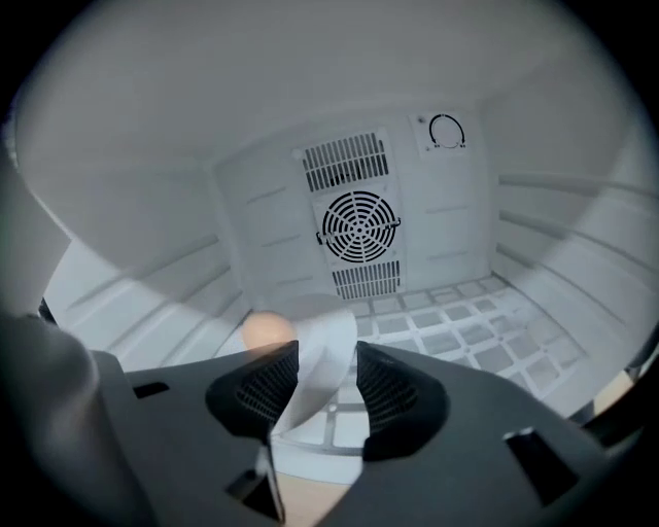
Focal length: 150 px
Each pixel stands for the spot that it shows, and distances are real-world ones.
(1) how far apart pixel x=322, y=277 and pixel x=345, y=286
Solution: 1.3 inches
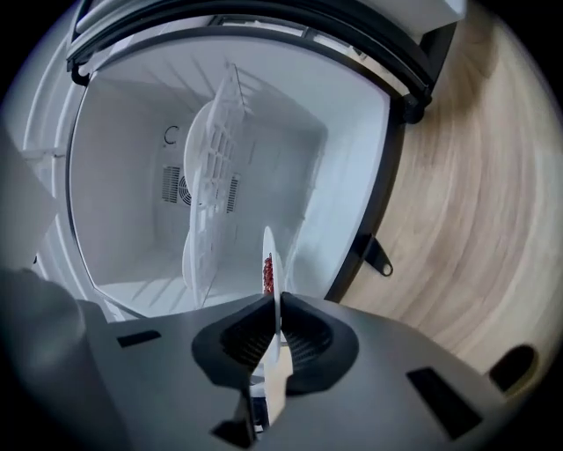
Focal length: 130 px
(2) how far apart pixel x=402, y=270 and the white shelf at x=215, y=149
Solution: 10.4 inches
